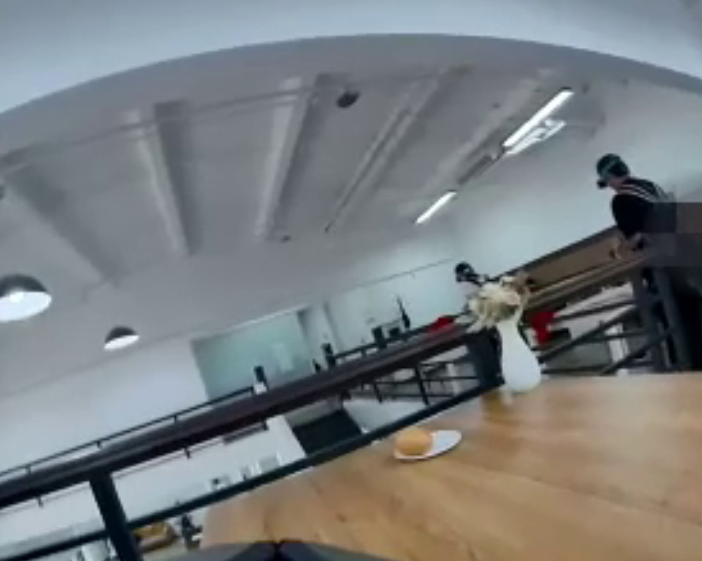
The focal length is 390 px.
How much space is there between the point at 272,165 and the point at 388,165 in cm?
169.6

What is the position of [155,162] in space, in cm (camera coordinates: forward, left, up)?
(372.6, 200.0, 130.3)

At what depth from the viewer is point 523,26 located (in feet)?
5.779

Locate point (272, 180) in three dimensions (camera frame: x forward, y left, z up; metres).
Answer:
(5.096, 1.009, 1.350)

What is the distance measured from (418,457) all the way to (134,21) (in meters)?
1.608

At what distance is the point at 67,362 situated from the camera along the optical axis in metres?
5.239

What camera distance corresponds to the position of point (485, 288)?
104.9cm

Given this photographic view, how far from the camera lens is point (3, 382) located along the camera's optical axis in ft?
15.579

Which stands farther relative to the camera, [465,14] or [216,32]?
[465,14]

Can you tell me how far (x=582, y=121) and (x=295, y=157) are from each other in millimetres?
3561

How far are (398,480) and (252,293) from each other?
6.195 metres

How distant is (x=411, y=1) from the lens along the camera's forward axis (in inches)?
61.33

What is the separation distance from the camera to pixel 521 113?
5.039 metres

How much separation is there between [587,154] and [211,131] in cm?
448.1

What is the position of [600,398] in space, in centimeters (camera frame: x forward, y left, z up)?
(73.1, -52.6, -22.3)

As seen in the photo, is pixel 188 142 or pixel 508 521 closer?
pixel 508 521

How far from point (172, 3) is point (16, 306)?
233.7 centimetres

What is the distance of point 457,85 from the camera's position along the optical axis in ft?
13.770

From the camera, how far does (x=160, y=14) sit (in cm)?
117.2

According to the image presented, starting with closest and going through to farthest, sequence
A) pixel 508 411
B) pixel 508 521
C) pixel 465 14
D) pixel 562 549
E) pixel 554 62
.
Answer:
pixel 562 549, pixel 508 521, pixel 508 411, pixel 465 14, pixel 554 62

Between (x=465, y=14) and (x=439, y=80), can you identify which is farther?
(x=439, y=80)

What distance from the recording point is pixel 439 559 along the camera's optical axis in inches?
14.72

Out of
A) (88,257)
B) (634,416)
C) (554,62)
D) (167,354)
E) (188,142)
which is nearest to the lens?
(634,416)
